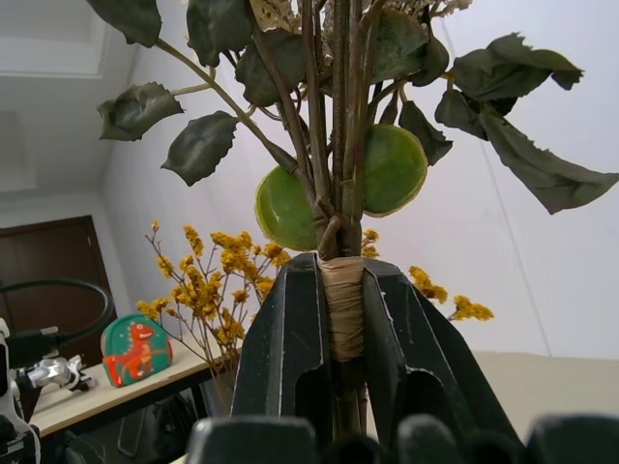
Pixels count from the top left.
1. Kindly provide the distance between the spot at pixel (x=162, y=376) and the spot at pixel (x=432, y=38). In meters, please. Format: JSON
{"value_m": 1.178}
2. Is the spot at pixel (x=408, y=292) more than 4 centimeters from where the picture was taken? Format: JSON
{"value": true}
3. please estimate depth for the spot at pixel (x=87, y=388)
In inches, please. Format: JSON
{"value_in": 46.5}
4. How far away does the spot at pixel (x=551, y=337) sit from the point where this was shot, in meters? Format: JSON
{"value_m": 0.604}
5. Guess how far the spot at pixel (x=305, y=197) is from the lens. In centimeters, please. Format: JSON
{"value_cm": 10.1}
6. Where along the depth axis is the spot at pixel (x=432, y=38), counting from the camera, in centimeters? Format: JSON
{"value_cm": 10.1}
